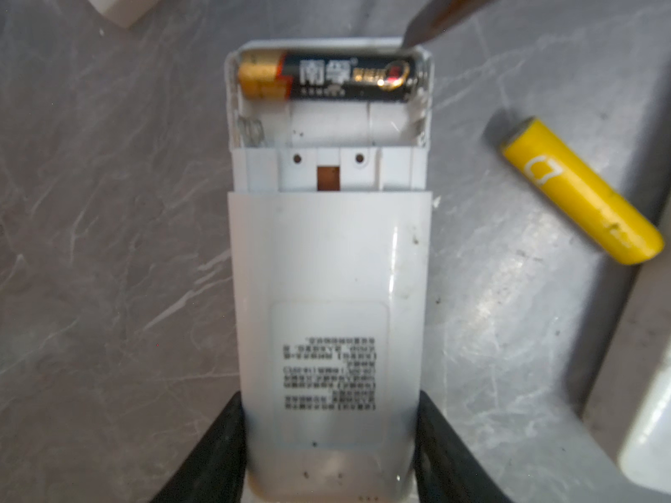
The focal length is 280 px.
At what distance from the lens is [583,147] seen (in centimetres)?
7.4

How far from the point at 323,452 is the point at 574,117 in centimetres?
10.6

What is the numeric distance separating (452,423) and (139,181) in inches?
5.52

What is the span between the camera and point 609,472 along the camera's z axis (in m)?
0.094

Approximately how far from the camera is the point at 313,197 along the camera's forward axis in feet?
0.226

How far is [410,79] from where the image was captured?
0.068m

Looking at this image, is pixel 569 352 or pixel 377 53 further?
pixel 569 352

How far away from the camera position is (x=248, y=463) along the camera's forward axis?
8.3 centimetres

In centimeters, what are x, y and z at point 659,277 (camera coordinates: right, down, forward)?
(8.0, 0.6, 7.1)

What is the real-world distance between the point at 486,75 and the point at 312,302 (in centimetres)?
7.2

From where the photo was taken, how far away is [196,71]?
3.52 inches

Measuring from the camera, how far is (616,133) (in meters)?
0.072

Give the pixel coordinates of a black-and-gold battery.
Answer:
[330,76]

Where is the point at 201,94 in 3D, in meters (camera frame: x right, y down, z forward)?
(-0.044, -0.048, 0.091)

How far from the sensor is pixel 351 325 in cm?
7.3

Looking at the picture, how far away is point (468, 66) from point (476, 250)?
1.86 inches

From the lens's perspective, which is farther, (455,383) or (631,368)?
(455,383)

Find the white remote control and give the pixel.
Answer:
[330, 261]
